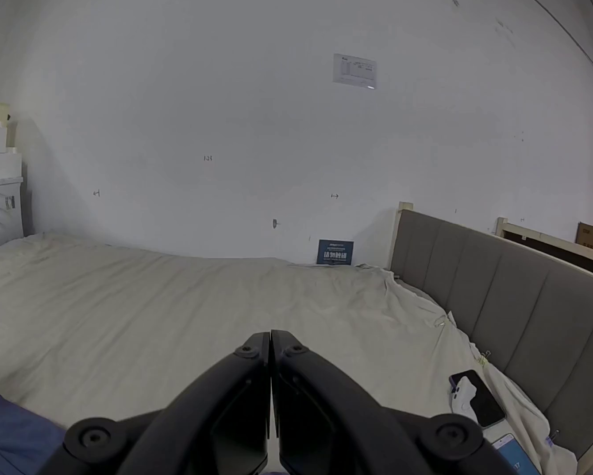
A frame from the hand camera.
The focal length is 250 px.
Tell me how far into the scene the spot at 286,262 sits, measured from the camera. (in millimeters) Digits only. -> 1159
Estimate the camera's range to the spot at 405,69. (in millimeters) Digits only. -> 1040
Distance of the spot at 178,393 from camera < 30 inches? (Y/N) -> Y.
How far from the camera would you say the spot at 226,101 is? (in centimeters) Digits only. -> 101.6
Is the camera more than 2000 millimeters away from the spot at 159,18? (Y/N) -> N.
